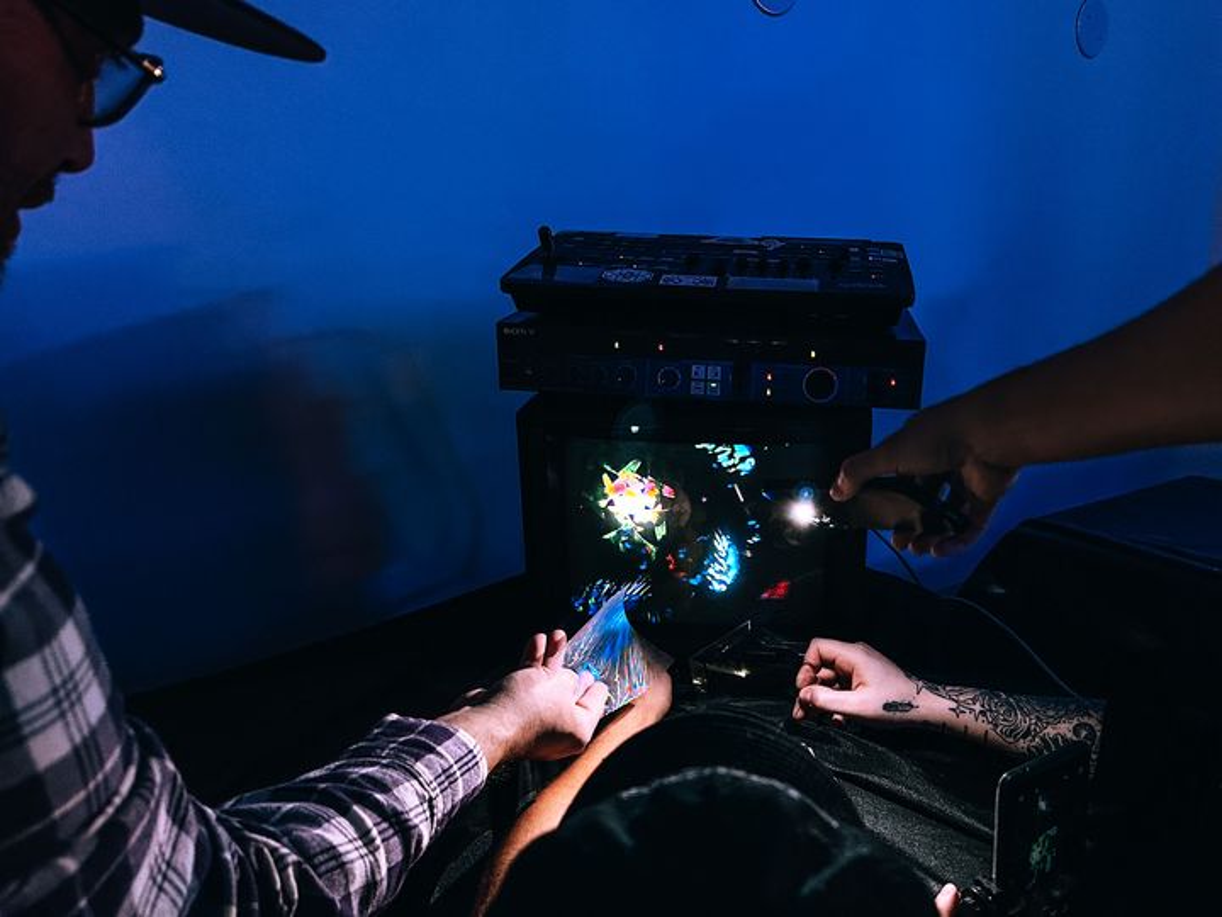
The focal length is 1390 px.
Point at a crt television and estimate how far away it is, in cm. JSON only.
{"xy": [688, 517], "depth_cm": 141.0}
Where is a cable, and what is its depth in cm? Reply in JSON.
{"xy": [988, 617], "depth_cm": 150.6}
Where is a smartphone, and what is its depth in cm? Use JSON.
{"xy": [1041, 822], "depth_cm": 109.0}
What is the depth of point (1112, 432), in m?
0.957
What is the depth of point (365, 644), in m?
1.586
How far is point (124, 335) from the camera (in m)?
1.413
